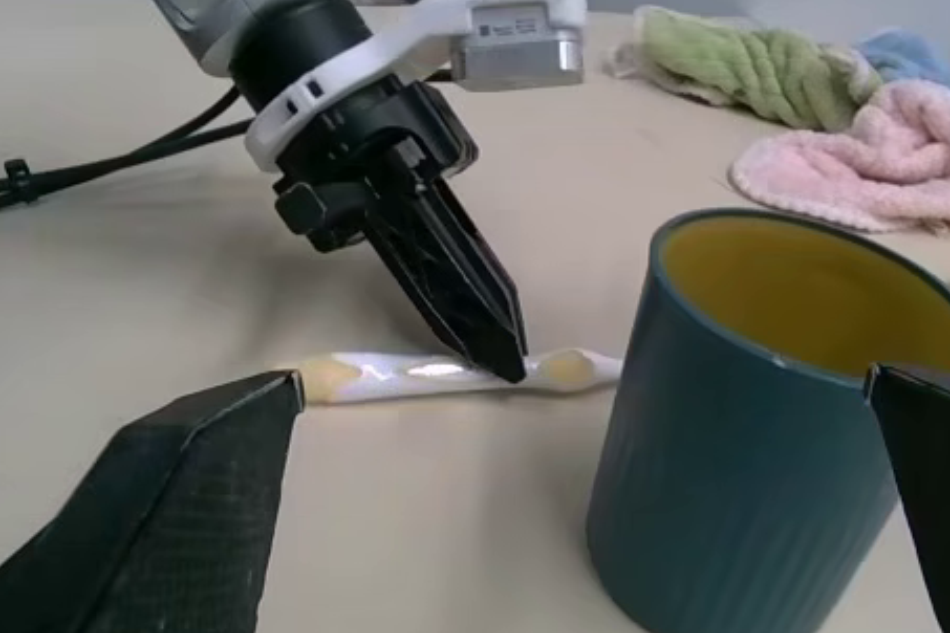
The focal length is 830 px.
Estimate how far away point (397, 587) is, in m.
0.221
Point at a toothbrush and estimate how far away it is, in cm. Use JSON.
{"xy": [344, 378], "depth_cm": 27.6}
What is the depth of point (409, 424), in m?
0.273
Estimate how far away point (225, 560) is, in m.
0.076
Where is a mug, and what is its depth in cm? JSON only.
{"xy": [741, 504], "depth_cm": 19.2}
